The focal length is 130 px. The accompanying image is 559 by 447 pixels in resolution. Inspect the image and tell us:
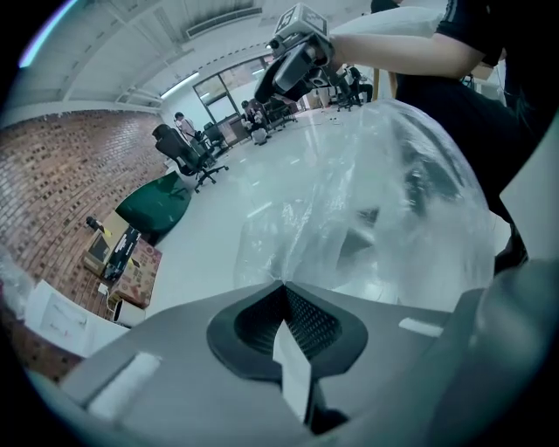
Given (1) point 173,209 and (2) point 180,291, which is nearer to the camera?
(2) point 180,291

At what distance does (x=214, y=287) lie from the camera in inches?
25.09

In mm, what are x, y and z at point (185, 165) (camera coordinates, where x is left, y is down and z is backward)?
(1410, -792, -1600)

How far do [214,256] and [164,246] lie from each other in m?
1.01

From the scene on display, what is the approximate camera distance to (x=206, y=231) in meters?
1.04

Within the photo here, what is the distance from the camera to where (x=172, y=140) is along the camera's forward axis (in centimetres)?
131.9

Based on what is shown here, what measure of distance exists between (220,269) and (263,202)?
55.7 cm

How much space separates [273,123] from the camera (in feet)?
10.95

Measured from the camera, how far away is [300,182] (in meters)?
0.99

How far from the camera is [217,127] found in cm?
358.2

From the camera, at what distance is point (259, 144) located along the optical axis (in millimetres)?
2527

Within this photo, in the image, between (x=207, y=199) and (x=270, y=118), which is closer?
(x=207, y=199)

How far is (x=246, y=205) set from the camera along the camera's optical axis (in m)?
1.07

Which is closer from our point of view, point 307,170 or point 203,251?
point 203,251

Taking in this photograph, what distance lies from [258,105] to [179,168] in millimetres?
2984

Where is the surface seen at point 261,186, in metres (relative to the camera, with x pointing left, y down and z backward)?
(0.187, -0.307, -1.195)

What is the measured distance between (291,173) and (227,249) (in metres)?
0.83

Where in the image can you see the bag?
[384,192]
